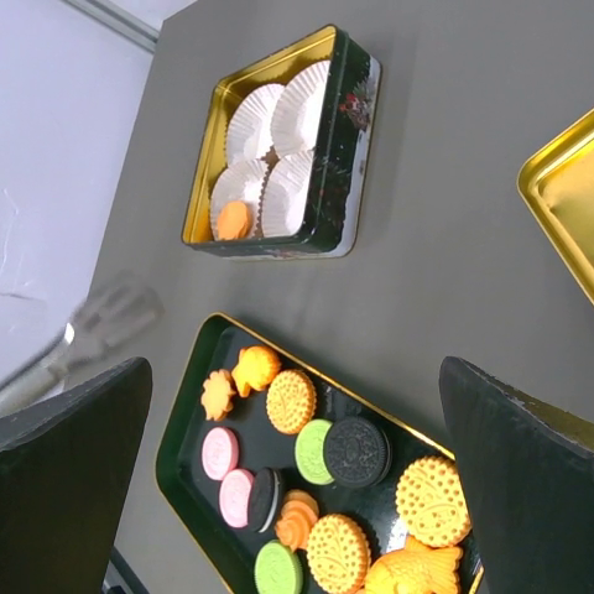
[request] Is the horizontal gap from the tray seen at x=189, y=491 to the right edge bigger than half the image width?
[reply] Yes.
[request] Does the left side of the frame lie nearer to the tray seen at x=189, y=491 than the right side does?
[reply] Yes.
